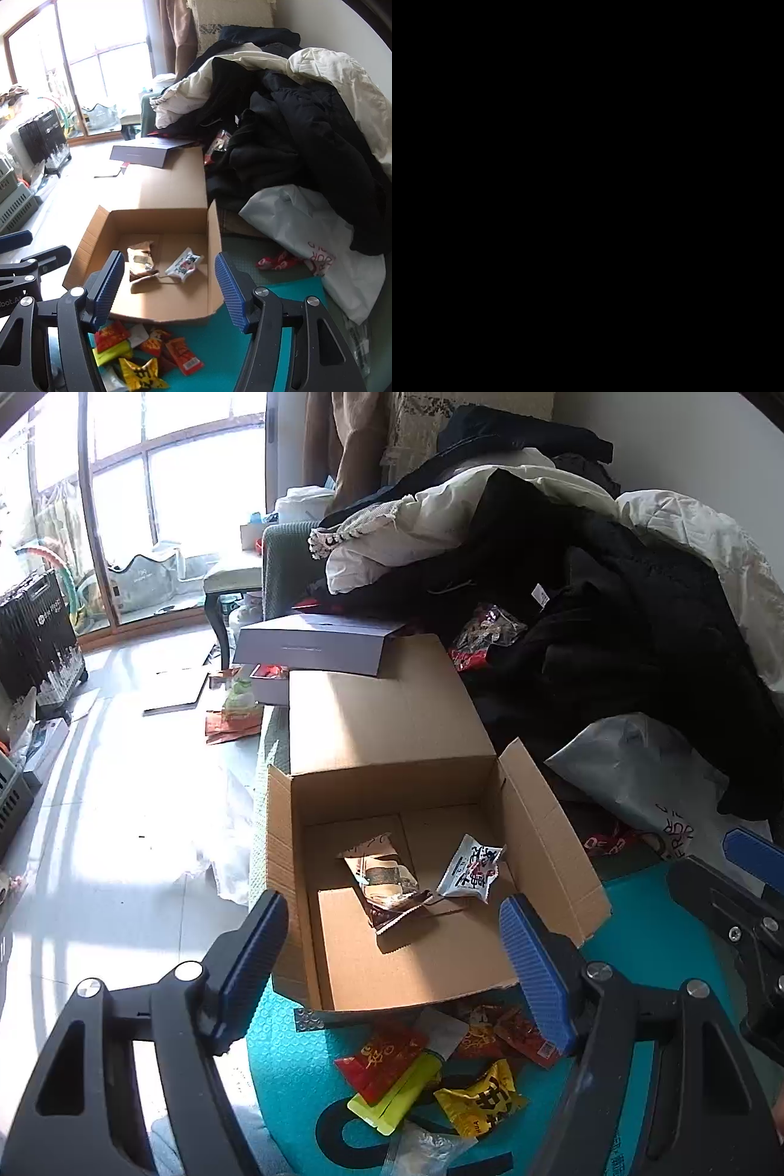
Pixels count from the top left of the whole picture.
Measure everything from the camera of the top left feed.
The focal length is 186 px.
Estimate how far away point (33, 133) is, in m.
1.24
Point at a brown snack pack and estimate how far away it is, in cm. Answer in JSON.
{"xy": [140, 262], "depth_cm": 38.7}
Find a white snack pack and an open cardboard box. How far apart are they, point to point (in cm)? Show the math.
White snack pack: at (184, 263), depth ~ 36.3 cm
Open cardboard box: at (213, 241), depth ~ 32.1 cm
Difference in the image plane ~ 7.2 cm
Depth difference = 36.3 - 32.1 = 4.2 cm
Total distance = sqrt(difference in the image plane**2 + depth difference**2) = sqrt(7.2**2 + 4.2**2) = 8.3 cm
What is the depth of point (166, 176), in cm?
47.7
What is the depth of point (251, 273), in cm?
36.4
